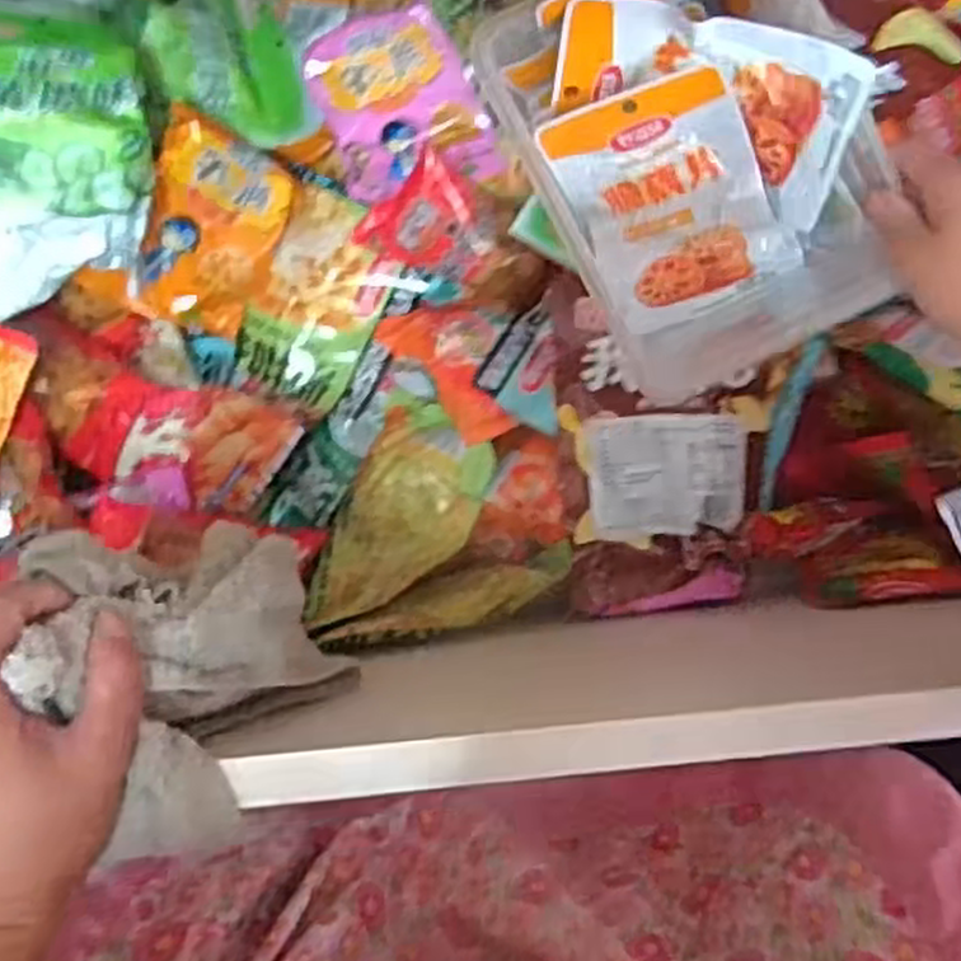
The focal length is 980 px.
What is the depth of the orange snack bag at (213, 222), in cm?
74.8
